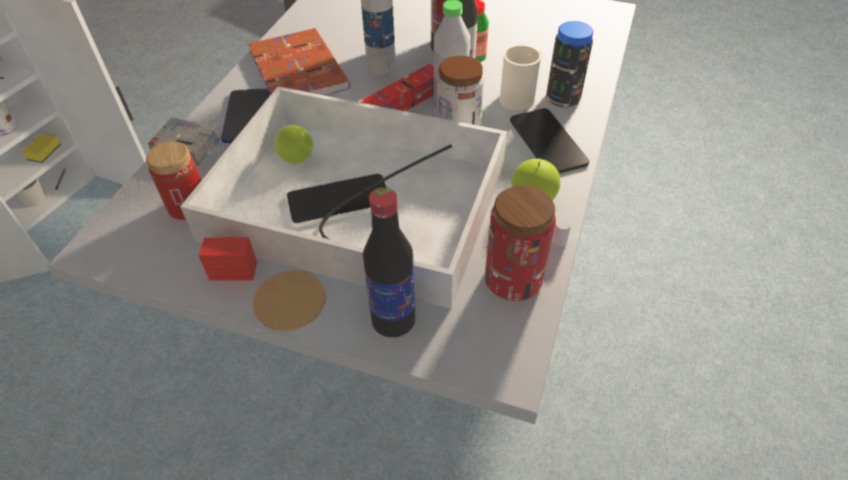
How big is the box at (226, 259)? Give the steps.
Real size ≈ 7.4 cm
Endpoints: (199, 259), (255, 259)
Size in pixels = 255 − 199 = 56 px
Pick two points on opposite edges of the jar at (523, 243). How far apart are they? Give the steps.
Real size ≈ 7.7 cm
Endpoints: (488, 240), (550, 246)
Size in pixels = √((550 − 488)² + (246 − 240)²) = 62 px
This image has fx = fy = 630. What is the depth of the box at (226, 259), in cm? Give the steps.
Distance from the camera = focal length × real size / size in pixels = 630 × 7.4 / 56 = 83.2 cm
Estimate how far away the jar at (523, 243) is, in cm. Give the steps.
Distance from the camera = focal length × real size / size in pixels = 630 × 7.7 / 62 = 78.2 cm
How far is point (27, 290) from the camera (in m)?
1.960
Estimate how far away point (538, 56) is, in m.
1.102
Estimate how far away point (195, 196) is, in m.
0.902
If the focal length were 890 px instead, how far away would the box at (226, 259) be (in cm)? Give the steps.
Distance from the camera = focal length × real size / size in pixels = 890 × 7.4 / 56 = 117.6 cm
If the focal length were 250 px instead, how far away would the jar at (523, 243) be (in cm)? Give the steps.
Distance from the camera = focal length × real size / size in pixels = 250 × 7.7 / 62 = 31.0 cm
